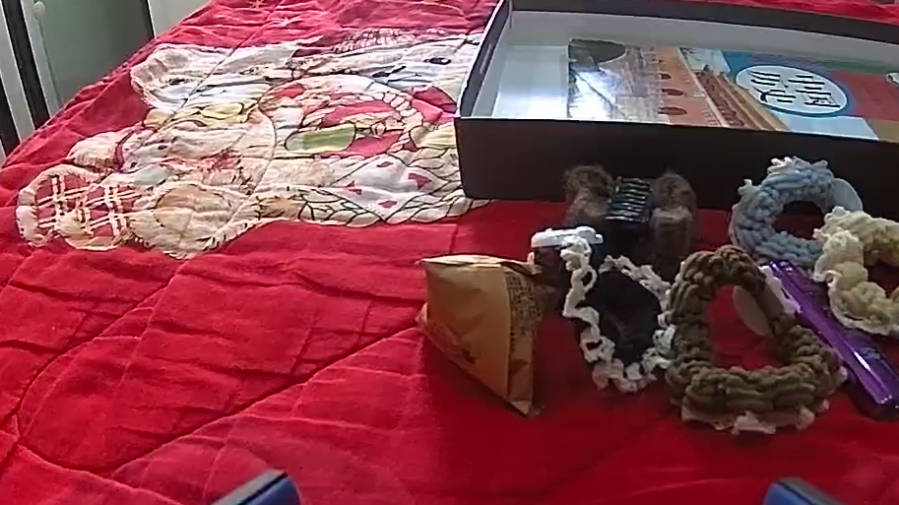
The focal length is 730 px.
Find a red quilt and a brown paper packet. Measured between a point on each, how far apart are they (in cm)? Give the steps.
Red quilt: at (52, 391), depth ≈ 23.2 cm
Brown paper packet: at (479, 315), depth ≈ 21.8 cm
Difference across the image ≈ 16.9 cm
Depth difference = 23.2 - 21.8 = 1.4 cm
Straight-line distance = √(difference across the image² + depth difference²) = √(16.9² + 1.4²) = 17.0 cm
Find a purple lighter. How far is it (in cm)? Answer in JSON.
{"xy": [883, 391], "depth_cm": 22.4}
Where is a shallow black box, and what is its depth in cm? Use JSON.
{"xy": [506, 156], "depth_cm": 31.6}
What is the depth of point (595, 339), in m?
0.218
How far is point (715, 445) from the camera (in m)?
0.217
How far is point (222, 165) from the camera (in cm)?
36.1
